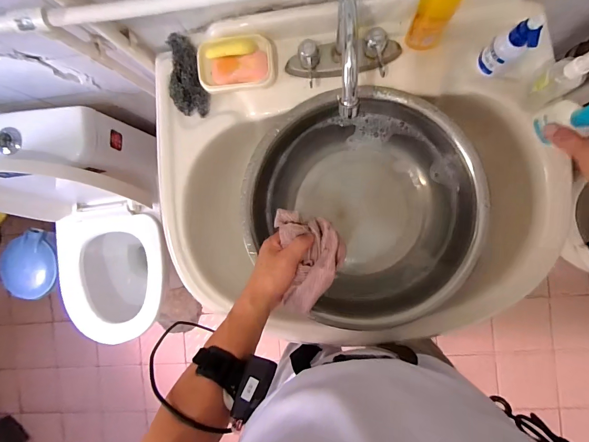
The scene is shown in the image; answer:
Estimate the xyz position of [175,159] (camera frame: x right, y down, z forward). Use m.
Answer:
(-0.208, -0.107, 0.603)

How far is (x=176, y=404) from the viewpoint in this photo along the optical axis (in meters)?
0.389

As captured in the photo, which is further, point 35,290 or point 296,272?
point 35,290

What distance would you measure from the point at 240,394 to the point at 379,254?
0.366m

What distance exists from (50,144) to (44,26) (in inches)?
16.24

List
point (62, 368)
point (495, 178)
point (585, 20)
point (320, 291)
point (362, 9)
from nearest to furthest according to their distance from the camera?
point (320, 291)
point (362, 9)
point (495, 178)
point (585, 20)
point (62, 368)

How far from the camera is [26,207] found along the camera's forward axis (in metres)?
0.951

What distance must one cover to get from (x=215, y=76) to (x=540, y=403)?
5.192 feet

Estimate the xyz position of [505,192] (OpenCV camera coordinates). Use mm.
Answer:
(363, -49, 594)

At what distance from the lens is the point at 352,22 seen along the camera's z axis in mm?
362

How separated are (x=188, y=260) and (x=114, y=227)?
1.888 ft

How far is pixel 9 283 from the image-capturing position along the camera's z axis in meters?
1.235

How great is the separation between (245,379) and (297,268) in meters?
0.152

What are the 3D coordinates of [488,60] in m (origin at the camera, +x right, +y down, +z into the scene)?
(0.286, -0.237, 0.509)

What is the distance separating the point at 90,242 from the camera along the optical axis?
1097 mm

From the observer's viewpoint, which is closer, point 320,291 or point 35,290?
point 320,291

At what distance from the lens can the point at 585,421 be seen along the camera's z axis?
124.6cm

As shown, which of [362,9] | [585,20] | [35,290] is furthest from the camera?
[35,290]

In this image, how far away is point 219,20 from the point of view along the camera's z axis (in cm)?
54.6

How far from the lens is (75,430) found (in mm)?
1557

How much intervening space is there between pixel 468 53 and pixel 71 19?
0.579 meters

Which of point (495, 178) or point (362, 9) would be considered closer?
point (362, 9)

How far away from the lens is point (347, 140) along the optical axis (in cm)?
62.4
